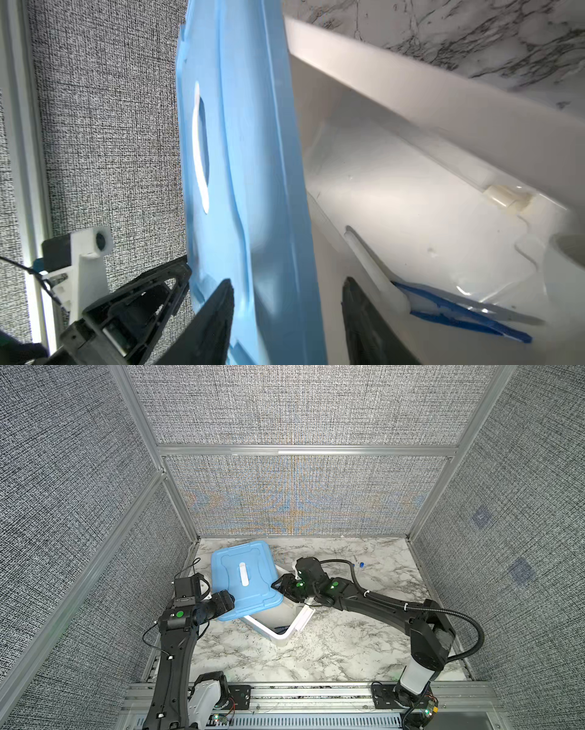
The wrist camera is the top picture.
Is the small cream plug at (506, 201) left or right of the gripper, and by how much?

Right by 0.177 meters.

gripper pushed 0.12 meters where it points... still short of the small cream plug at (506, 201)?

No.

